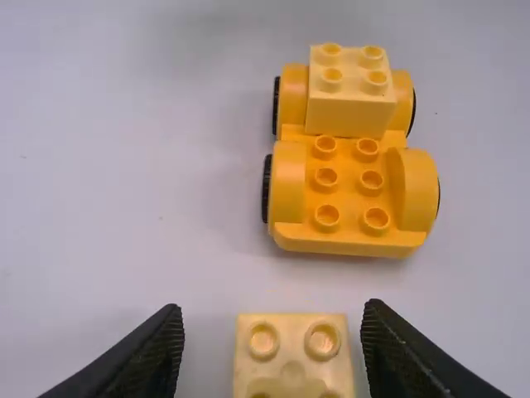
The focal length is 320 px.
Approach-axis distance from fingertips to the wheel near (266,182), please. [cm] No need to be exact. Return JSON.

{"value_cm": 3}

